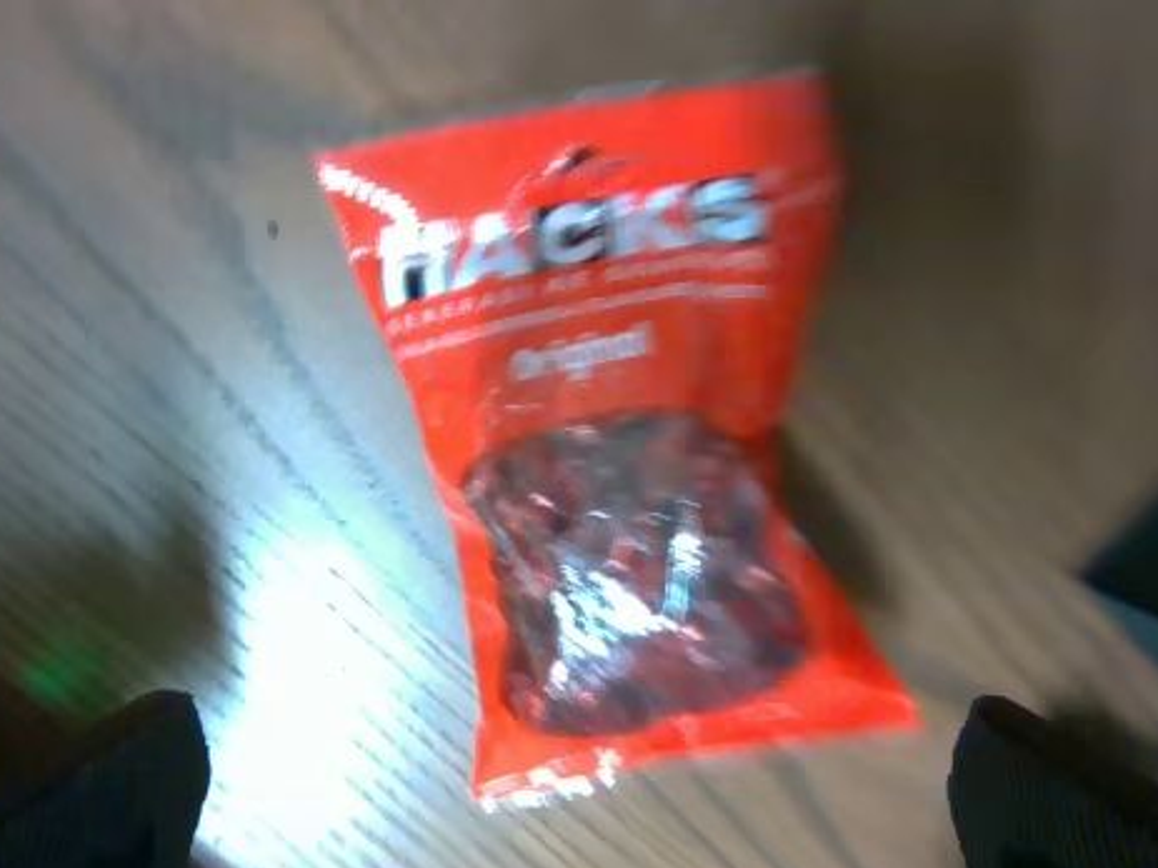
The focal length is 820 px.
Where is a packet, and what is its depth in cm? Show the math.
Position in the image: (591, 238)
Opposite edges: (565, 106), (700, 752)
Apparent span = sqrt((700 - 565)^2 + (752 - 106)^2) = 660 px
True span: about 15.1 cm
Depth = focal length * true span / apparent span = 820 * 15.1 / 660 = 18.8 cm
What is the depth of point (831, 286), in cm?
20.8
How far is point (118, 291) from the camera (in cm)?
19.9
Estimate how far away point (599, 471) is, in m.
0.175
